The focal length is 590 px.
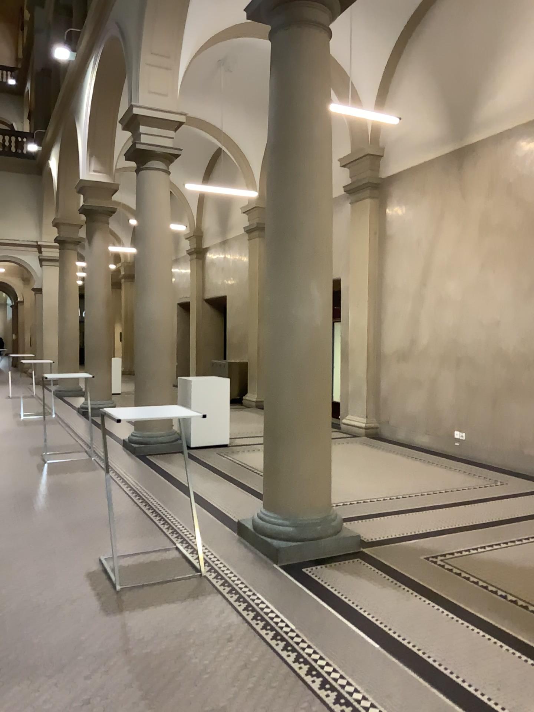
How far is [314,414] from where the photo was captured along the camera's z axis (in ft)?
14.5

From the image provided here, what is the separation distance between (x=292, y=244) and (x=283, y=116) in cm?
96

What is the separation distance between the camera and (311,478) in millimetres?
4449

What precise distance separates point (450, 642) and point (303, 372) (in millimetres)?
2000

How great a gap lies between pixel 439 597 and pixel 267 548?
4.08 feet

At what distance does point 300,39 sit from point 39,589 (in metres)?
4.23

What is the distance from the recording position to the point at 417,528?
4.88 metres

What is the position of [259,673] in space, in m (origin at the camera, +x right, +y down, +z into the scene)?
(-0.03, 1.56, 2.86)

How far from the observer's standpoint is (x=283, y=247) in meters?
4.44

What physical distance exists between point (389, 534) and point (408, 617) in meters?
1.36

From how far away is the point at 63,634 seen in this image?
10.5 feet

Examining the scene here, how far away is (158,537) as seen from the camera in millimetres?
4715

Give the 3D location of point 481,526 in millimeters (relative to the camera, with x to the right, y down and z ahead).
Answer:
(1778, 1466, 4914)

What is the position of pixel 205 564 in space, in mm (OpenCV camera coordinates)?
(-424, 1527, 4199)

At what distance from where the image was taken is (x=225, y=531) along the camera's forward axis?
4.82 metres

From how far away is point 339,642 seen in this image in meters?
3.14

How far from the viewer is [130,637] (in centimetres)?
319
